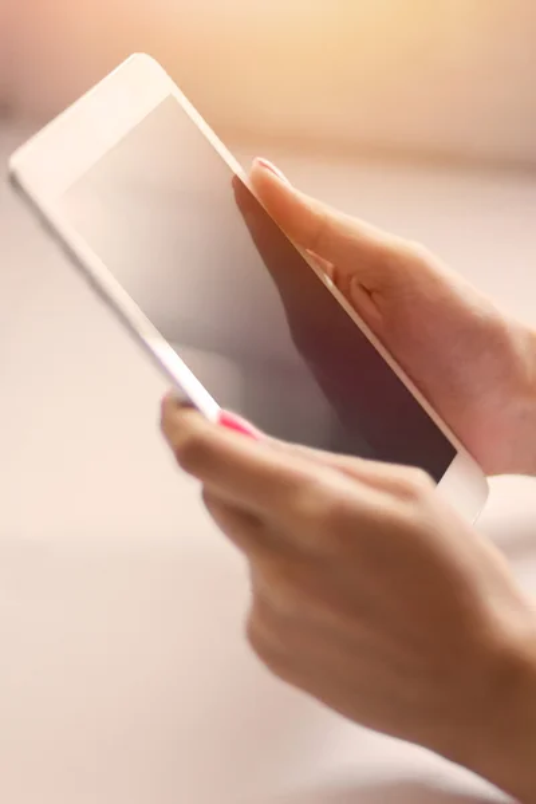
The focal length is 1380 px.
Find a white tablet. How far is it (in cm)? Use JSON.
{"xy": [223, 280], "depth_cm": 44.9}
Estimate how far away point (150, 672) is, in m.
0.436
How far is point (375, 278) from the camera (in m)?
0.487
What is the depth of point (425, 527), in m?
0.372
